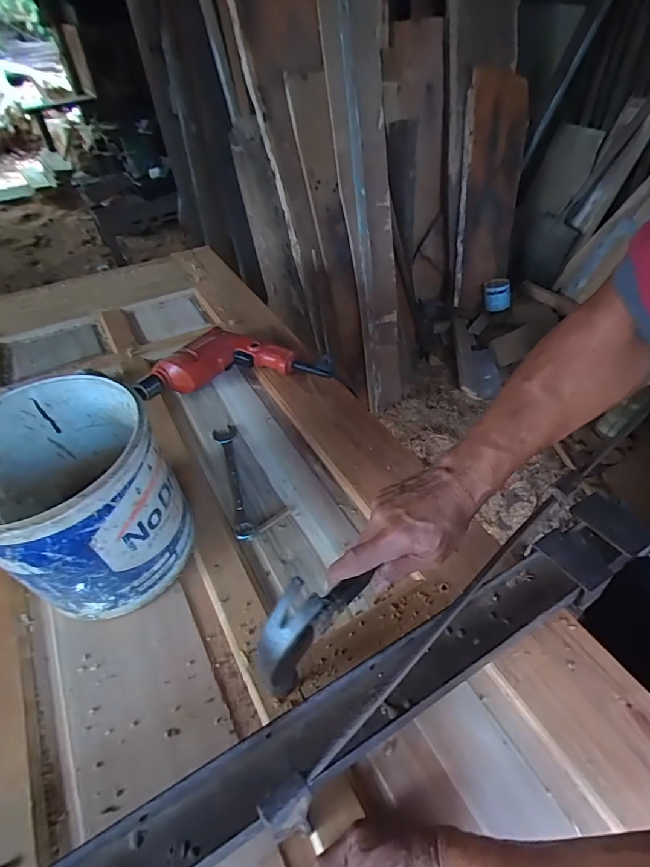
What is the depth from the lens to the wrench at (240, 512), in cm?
56.7
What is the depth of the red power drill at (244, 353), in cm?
70.6
